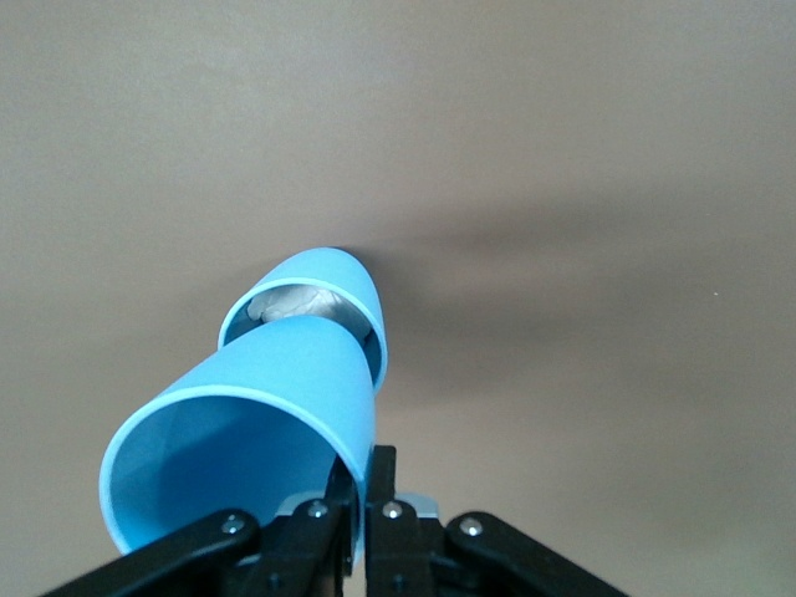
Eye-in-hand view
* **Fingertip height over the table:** 18 cm
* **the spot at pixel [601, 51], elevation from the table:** 0 cm
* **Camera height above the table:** 31 cm
